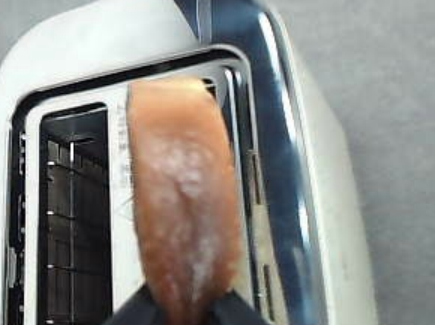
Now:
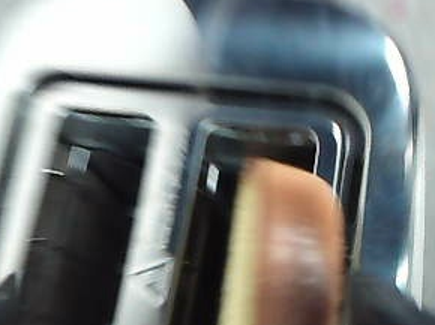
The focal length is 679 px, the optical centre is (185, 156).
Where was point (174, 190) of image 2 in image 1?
[126, 146]
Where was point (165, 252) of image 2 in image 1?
[130, 189]
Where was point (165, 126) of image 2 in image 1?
[111, 105]
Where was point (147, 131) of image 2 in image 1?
[104, 111]
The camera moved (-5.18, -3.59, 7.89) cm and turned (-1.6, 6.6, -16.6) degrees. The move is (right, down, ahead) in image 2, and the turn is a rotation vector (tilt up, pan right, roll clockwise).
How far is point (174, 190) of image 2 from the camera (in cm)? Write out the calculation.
Match in image 1: (126, 146)
Lens distortion: small
Corrected for the turn = (126, 146) rotated by (1.6, -6.6, 16.6) degrees = (55, 99)
Parallax in x = 55 - 174 = -119 px
Pixels from centre = 55 - 185 = -130 px
Depth = (focal length × move right - pixels from centre × move ahead) / parallax = (679 × (-5.18) - (-130) × 7.89) / (-119) = (-3517.22 - (-1025.7)) / (-119) = -2491.52 / (-119) = 20.9 cm
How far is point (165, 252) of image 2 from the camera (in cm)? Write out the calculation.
Match in image 1: (130, 189)
Lens distortion: small
Corrected for the turn = (130, 189) rotated by (1.6, -6.6, 16.6) degrees = (47, 142)
Parallax in x = 47 - 165 = -118 px
Pixels from centre = 47 - 185 = -138 px
Depth = (focal length × move right - pixels from centre × move ahead) / parallax = (679 × (-5.18) - (-138) × 7.89) / (-118) = (-3517.22 - (-1088.82)) / (-118) = -2428.4 / (-118) = 20.6 cm
